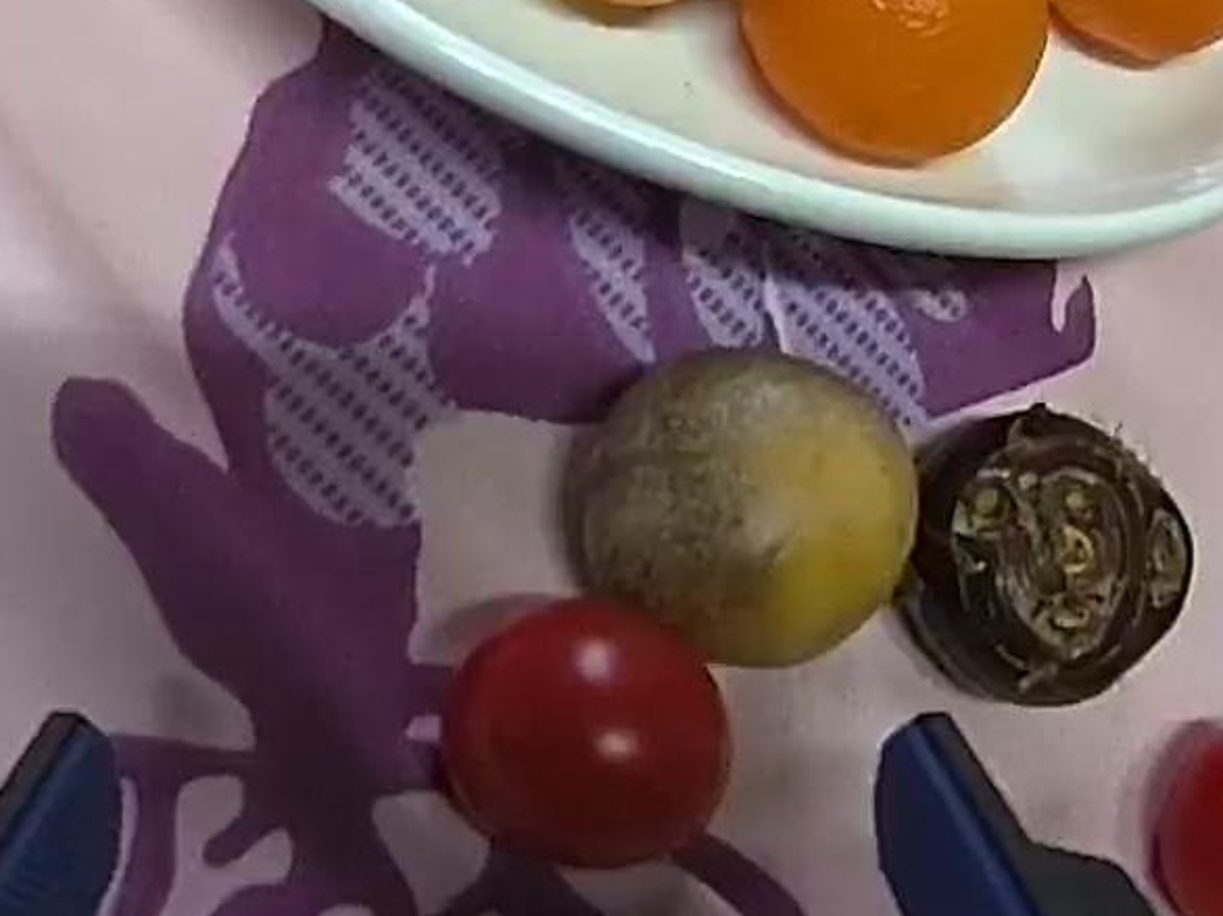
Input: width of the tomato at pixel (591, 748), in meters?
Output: About 0.031m
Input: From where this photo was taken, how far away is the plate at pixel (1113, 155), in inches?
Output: About 7.5in
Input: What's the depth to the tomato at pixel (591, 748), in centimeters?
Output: About 13.1cm
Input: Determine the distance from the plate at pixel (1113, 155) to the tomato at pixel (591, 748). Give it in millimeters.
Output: About 132mm
